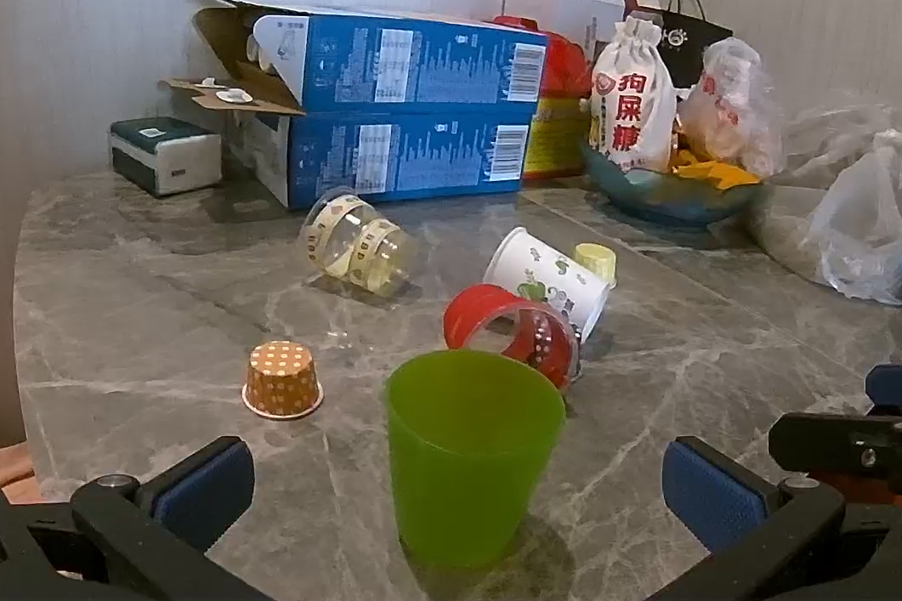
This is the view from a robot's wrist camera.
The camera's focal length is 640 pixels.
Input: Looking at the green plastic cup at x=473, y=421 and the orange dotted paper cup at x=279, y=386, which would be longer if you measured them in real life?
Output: The green plastic cup.
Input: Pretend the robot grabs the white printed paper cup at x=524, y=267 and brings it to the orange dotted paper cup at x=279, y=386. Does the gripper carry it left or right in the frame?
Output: Left.
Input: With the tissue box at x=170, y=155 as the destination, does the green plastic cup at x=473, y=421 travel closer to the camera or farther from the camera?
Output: Farther.
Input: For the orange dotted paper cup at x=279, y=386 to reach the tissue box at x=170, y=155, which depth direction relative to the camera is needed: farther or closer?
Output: Farther.
